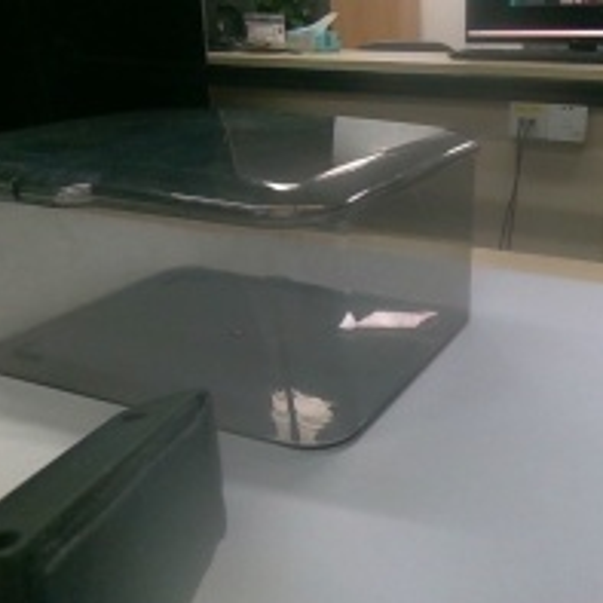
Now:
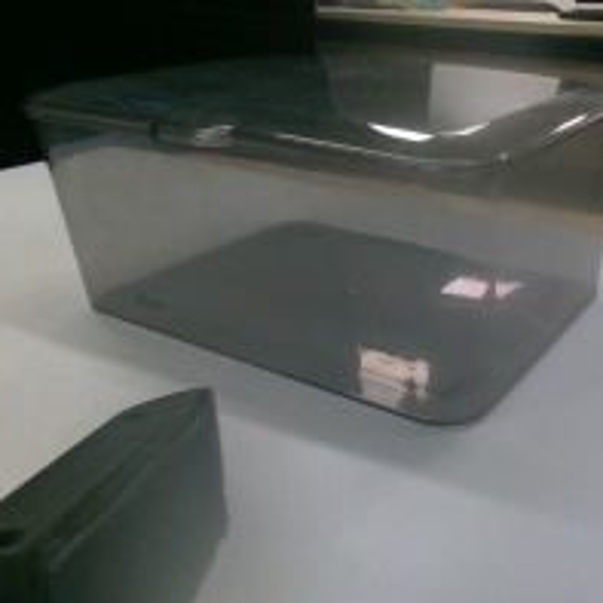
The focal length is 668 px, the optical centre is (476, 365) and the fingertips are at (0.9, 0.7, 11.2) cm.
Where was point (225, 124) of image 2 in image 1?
[83, 182]
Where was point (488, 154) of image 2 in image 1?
[337, 199]
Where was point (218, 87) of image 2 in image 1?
[85, 144]
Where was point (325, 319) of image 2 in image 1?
[207, 360]
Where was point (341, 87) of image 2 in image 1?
[206, 140]
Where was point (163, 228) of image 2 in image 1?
[35, 281]
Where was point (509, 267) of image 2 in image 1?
[381, 299]
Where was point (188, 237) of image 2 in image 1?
[61, 289]
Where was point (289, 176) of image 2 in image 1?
[168, 224]
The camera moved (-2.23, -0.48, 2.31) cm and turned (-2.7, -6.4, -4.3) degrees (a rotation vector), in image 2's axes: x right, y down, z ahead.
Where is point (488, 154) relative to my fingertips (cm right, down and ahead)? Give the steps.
Match in image 1: (337, 199)
Lens distortion: small
Without the rotation = (337, 199) rotated by (2.7, 6.4, 4.3) degrees = (426, 161)
Parallax in x = 426 − 488 = -62 px
Pixels from centre = 426 − 476 = -50 px
Depth = (focal length × move right − pixels from centre × move ahead) / parallax = (668 × (-2.23) − (-50) × 2.31) / (-62) = (-1489.64 − (-115.5)) / (-62) = -1374.14 / (-62) = 22.2 cm
Right of the camera = (x − centre x) × depth / focal length = (488 − 476) × 22.2 / 668 = 0.4 cm
Down from the camera = (y − centre y) × depth / focal length = (154 − 365) × 22.2 / 668 = -7.0 cm
Offset = (right, down, depth) − fingertips = (0.4, -7.0, 22.2) − (0.9, 0.7, 11.2) = (-0.5, -7.7, 11.0) cm
Between the fingers? no
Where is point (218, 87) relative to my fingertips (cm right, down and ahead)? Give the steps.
Match in image 1: (85, 144)
Lens distortion: small, but there's too little parallax to triangulate reliably
Estimated depth ≈ 29.6 cm
Right of the camera ≈ -11.5 cm
Down from the camera ≈ -12.5 cm
Offset = (right, down, depth) − fingertips = (-11.5, -12.5, 29.6) − (0.9, 0.7, 11.2) = (-12.4, -13.2, 18.4) cm
Between the fingers? no
